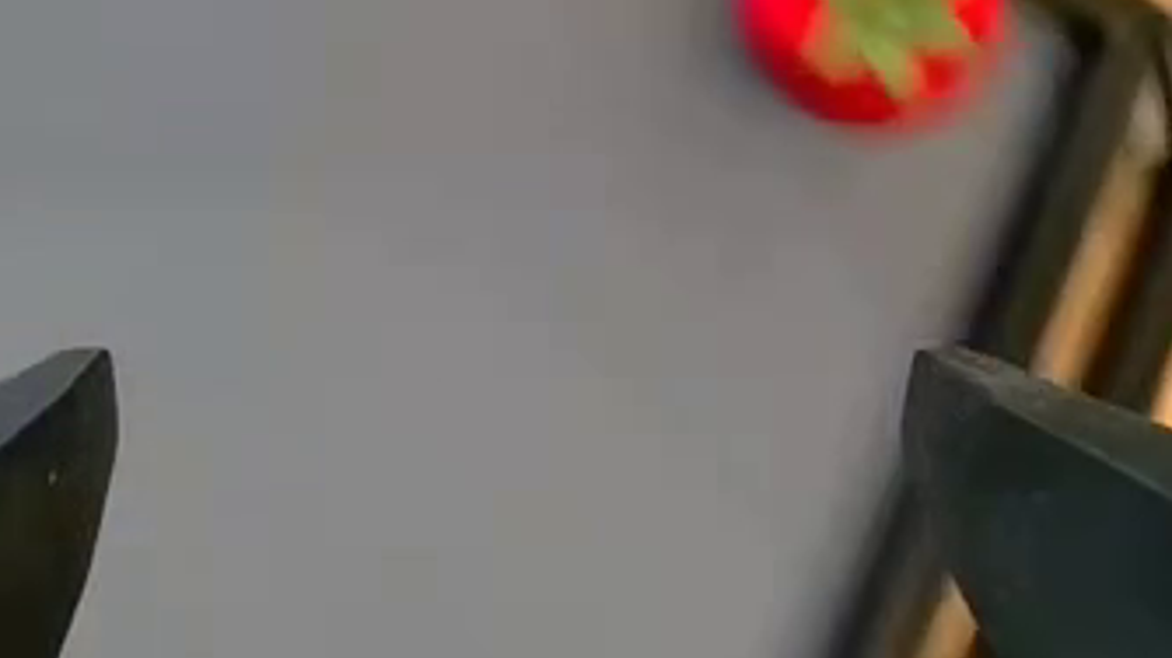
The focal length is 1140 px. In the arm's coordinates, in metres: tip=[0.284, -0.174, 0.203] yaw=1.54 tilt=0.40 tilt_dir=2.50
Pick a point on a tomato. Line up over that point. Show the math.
Tomato: pixel (872, 1)
Going straight down, the gripper lands at: (289, 265)
Error right in the image ≈ 0.153 m
Error up in the image ≈ 0.074 m
Image right, in the arm's axes = (cos(yaw), sin(yaw)) = (cos(1.54), sin(1.54)) = (0.031, 1.000)
Image up, in the arm's axes = (-sin(yaw), cos(yaw)) = (-1.000, 0.031)
Move = error right × image right + error up × image up = 0.153 × (0.031, 1.000) + 0.074 × (-1.000, 0.031) = (-0.069, 0.155) m
Goal = tip + move = (0.284, -0.174) + (-0.069, 0.155) = (0.215, -0.019) m
Distance to move = √((-0.069)² + 0.155²) = 0.170 m
Lined up already (within 0.02 m)? 0.170 ≥ 0.02, so no
